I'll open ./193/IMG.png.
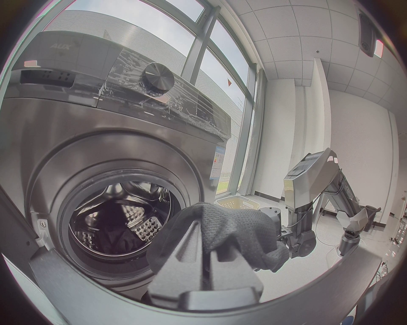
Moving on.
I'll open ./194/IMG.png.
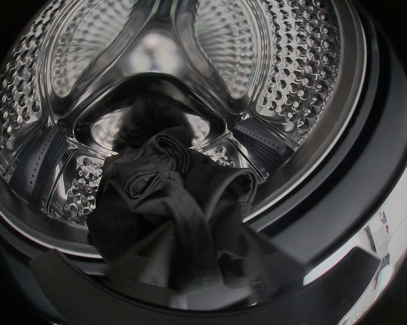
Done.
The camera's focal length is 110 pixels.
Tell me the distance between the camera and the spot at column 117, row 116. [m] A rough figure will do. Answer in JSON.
{"estimate_m": 0.2}
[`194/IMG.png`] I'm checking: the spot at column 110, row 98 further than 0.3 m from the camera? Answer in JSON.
{"estimate": false}
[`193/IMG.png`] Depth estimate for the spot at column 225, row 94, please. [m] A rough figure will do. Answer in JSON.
{"estimate_m": 1.4}
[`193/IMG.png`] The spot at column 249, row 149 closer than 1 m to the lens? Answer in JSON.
{"estimate": false}
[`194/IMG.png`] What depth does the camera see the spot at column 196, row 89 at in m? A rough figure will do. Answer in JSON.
{"estimate_m": 0.2}
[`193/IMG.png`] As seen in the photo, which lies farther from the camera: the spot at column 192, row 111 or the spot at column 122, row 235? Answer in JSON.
{"estimate": "spot at column 122, row 235"}
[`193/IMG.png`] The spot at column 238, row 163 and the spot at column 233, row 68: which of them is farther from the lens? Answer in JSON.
{"estimate": "spot at column 238, row 163"}
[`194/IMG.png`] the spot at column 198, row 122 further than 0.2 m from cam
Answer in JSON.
{"estimate": true}
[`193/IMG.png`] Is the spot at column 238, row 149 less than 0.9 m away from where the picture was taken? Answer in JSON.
{"estimate": false}
